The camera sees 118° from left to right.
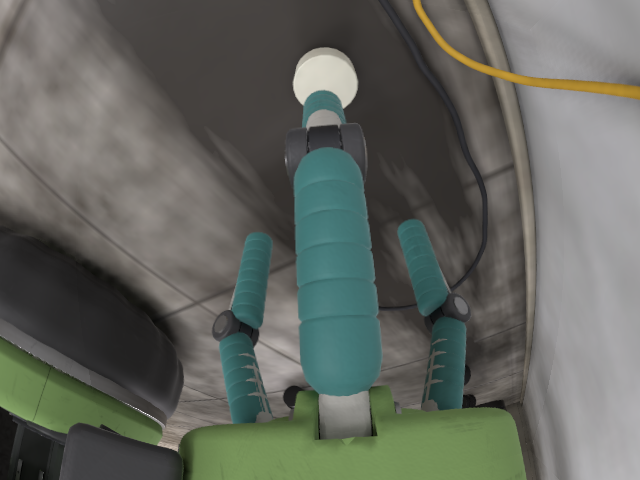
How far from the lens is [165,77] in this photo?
20.0 cm

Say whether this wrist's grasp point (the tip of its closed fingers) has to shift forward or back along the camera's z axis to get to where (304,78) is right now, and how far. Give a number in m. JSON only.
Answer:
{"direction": "forward", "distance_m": 0.038}

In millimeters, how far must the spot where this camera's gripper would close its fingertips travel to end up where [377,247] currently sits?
218

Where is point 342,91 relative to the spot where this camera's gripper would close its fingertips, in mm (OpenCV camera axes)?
(9, -79, 45)

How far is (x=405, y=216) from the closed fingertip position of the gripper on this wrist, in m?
0.194

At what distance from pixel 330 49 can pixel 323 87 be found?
28mm

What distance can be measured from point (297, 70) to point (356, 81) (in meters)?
0.036

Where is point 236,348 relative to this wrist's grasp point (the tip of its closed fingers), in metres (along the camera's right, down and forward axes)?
(-0.037, 0.053, -0.023)

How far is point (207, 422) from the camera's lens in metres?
1.156

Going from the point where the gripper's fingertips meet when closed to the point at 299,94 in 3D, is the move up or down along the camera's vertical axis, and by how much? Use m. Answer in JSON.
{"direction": "up", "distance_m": 0.078}

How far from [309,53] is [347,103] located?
41 millimetres

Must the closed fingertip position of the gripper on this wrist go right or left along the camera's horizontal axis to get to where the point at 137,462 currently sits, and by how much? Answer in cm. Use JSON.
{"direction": "left", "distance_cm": 3.5}

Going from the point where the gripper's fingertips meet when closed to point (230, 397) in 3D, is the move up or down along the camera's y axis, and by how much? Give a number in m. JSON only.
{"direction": "down", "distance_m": 0.066}

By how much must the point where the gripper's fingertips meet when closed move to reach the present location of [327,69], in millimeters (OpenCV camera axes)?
(-1, -89, 34)

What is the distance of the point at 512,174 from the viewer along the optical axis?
0.877 feet

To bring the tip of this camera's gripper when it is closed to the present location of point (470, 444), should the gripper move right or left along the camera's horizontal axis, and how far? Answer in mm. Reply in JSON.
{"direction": "right", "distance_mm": 17}

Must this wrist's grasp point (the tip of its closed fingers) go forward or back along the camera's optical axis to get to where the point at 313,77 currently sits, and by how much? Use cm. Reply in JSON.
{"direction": "forward", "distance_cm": 3.8}

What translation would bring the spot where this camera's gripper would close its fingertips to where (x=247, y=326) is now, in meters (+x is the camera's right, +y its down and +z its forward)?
(-0.035, 0.048, -0.011)

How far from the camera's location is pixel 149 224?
312mm

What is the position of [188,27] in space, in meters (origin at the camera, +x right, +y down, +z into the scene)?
(-0.095, -0.153, 0.173)
